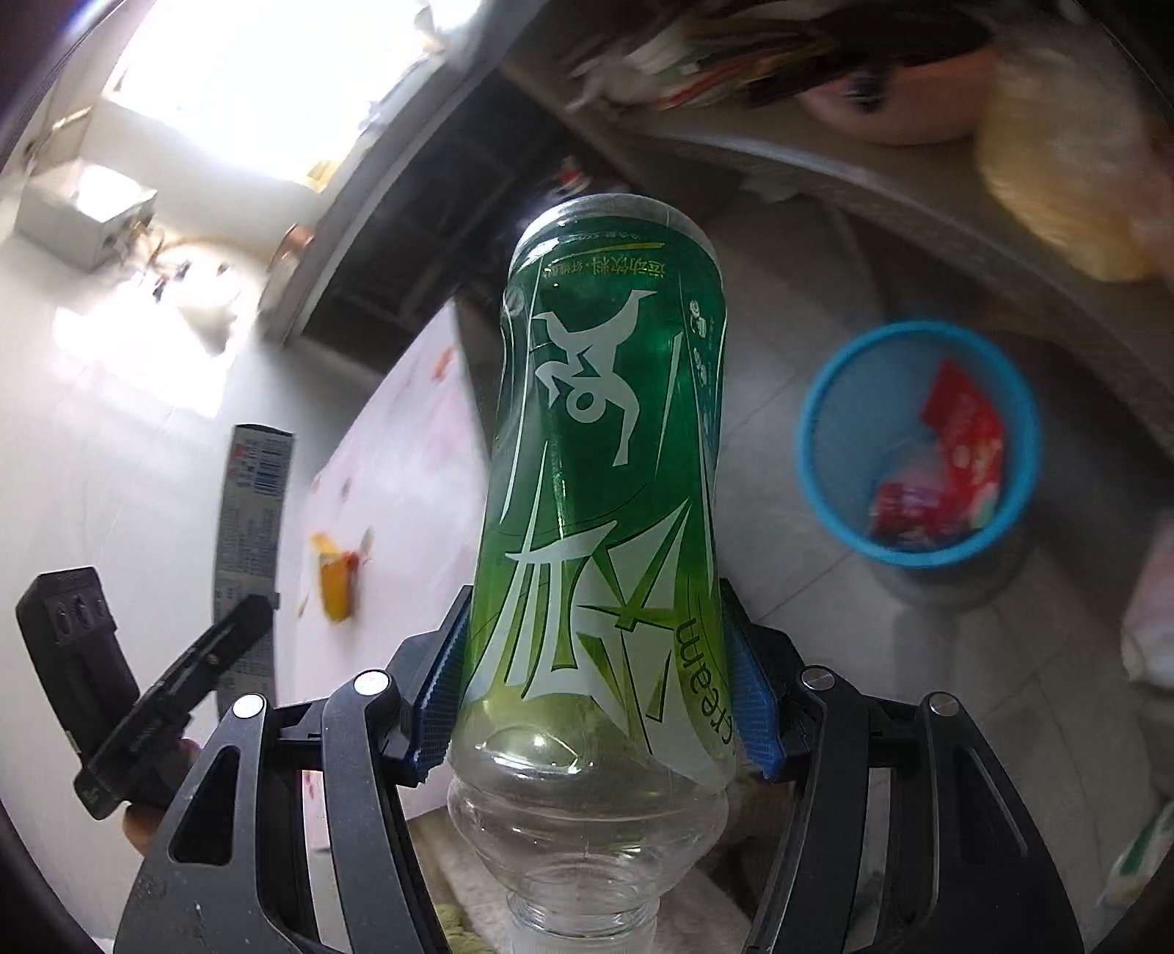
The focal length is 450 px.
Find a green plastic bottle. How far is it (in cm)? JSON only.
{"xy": [602, 500], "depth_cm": 9.4}
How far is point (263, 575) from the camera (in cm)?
18.1
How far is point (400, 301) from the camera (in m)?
1.51
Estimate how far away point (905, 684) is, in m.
0.42
